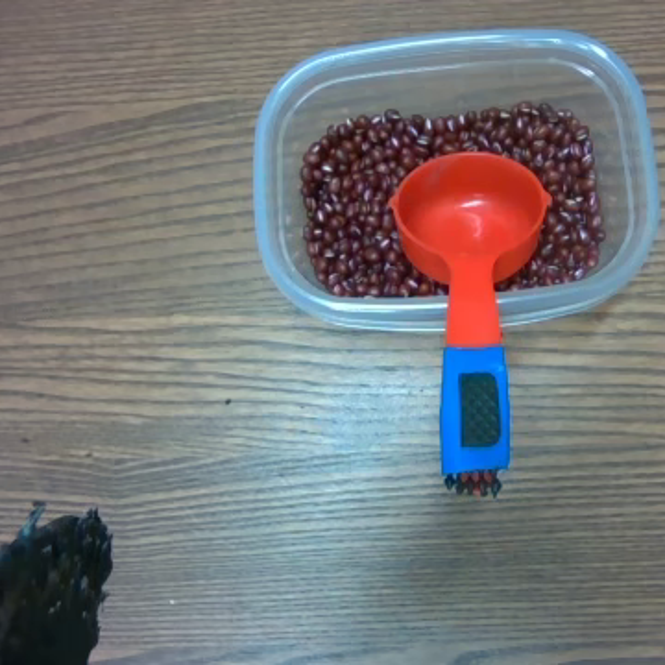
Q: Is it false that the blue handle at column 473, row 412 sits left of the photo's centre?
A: Yes
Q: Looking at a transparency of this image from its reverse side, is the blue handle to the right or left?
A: Left
